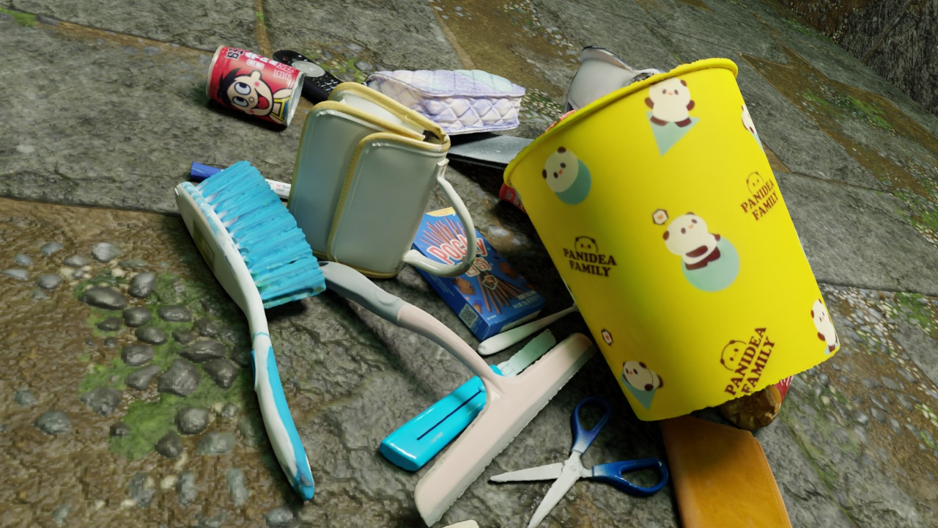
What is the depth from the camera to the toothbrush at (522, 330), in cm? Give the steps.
Edges: (478, 352), (577, 307)
True size across the line of sight: about 11.0 cm
Apparent size = sqrt((577 - 478)^2 + (352 - 307)^2) = 109 px
Focal length: about 670 px
Distance = focal length * true size / apparent size = 670 * 11.0 / 109 = 67.6 cm
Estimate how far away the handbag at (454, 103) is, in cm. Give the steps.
Edges: (374, 89), (523, 87)
True size across the line of sight: about 19.7 cm
Apparent size = sqrt((523 - 374)^2 + (89 - 87)^2) = 149 px
Distance = focal length * true size / apparent size = 670 * 19.7 / 149 = 88.6 cm
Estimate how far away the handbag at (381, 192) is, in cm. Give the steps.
Edges: (369, 87), (369, 277)
True size across the line of sight: about 17.0 cm
Apparent size = 277 - 87 = 190 px
Distance = focal length * true size / apparent size = 670 * 17.0 / 190 = 59.9 cm
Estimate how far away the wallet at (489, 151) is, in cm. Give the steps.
Edges: (450, 137), (523, 148)
True size across the line of sight: about 9.5 cm
Apparent size = sqrt((523 - 450)^2 + (148 - 137)^2) = 74 px
Distance = focal length * true size / apparent size = 670 * 9.5 / 74 = 86.0 cm
